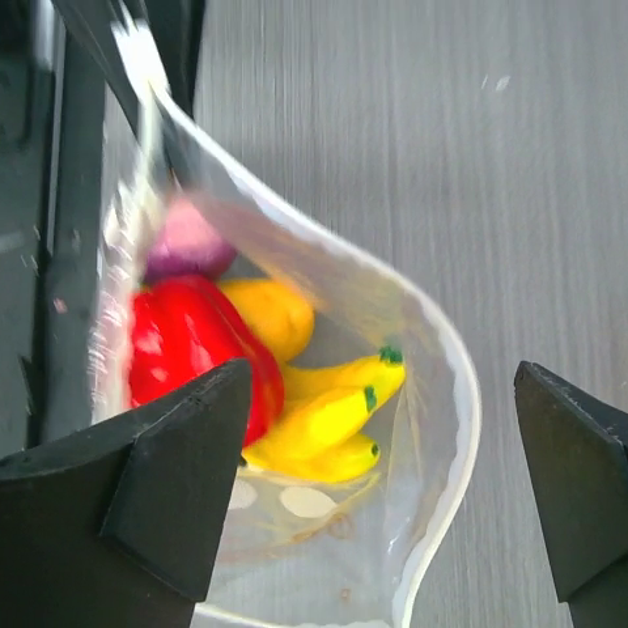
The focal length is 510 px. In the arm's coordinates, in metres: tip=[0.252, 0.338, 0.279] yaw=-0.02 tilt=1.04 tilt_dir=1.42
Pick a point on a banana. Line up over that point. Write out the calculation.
Banana: pixel (355, 457)
Spot straight below the gripper: (330, 382)
Offset right in the picture ~ 0.018 m
Offset up in the picture ~ -0.043 m
Picture right, in the arm's axes = (cos(yaw), sin(yaw)) = (cos(-0.02), sin(-0.02)) = (1.000, -0.020)
Picture up, in the arm's axes = (-sin(yaw), cos(yaw)) = (0.020, 1.000)
Move = offset right * picture right + offset up * picture up = 0.018 * (1.000, -0.020) + (-0.043) * (0.020, 1.000) = (0.017, -0.043) m
New position = tip + move = (0.252, 0.338) + (0.017, -0.043) = (0.269, 0.295) m
Length of the move = sqrt(0.017**2 + (-0.043)**2) = 0.046 m
Lined up already (within 0.02 m)? 0.046 >= 0.02, so no
